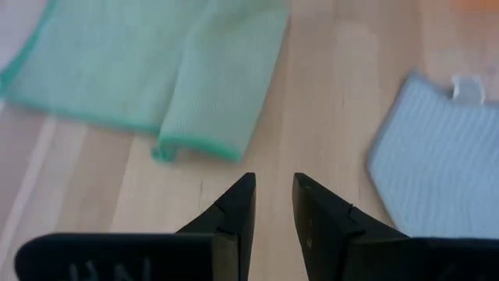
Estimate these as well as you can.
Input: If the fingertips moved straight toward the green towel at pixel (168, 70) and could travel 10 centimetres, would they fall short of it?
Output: Yes.
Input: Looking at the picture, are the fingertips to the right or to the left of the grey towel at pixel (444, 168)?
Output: left
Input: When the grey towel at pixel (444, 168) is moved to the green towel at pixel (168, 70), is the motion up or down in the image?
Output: up
